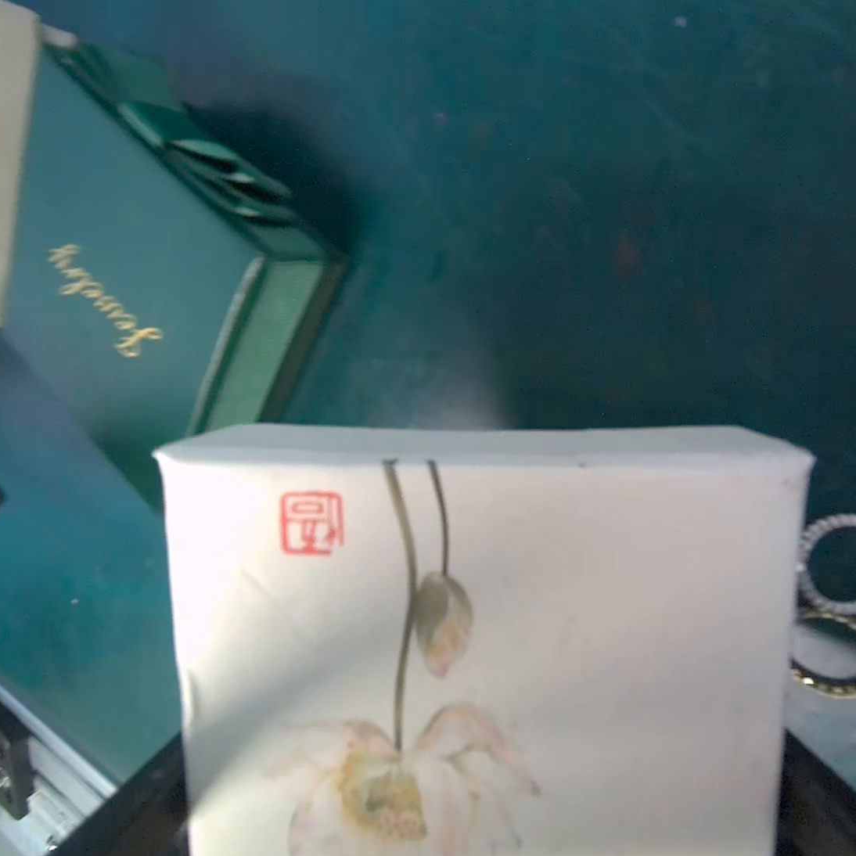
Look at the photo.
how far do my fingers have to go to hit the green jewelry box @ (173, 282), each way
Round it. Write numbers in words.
Left by eight centimetres, then up by seven centimetres, then forward by seven centimetres
